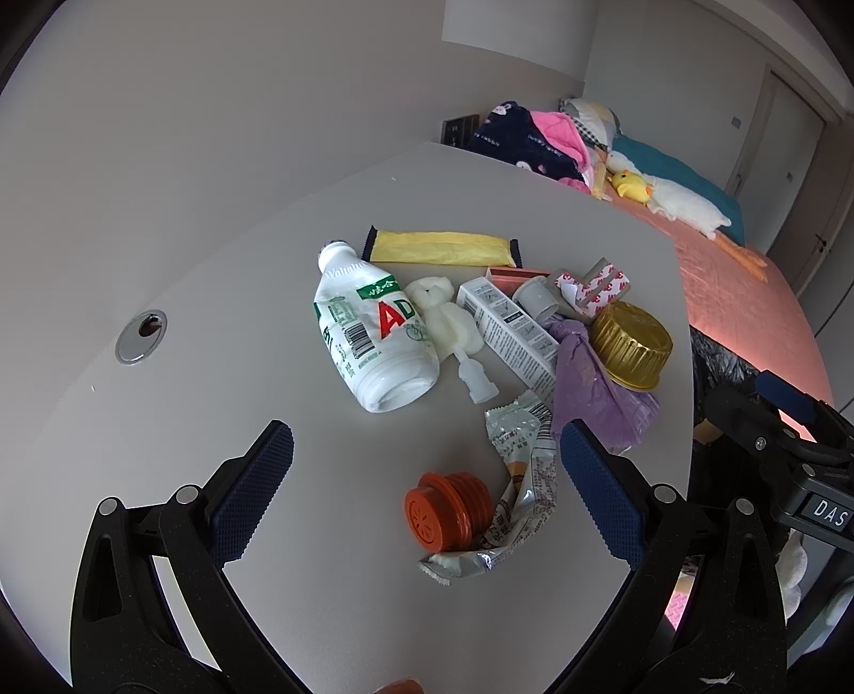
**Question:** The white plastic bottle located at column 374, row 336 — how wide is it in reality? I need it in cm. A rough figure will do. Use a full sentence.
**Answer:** The physical width of the white plastic bottle located at column 374, row 336 comes out to 6cm.

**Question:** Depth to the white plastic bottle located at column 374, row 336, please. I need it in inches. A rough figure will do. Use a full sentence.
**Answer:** The white plastic bottle located at column 374, row 336 sits 8in from the camera.

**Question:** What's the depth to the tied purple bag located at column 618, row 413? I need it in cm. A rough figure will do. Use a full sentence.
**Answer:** The distance between the lens and the tied purple bag located at column 618, row 413 is 18cm.

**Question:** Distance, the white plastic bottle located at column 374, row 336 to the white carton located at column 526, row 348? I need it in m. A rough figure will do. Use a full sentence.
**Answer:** The estimated distance from the white carton located at column 526, row 348 to the white plastic bottle located at column 374, row 336 is 0.10m.

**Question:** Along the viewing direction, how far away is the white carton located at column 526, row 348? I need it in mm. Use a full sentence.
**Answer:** Relative to the camera, the white carton located at column 526, row 348 sits at a depth of 216mm.

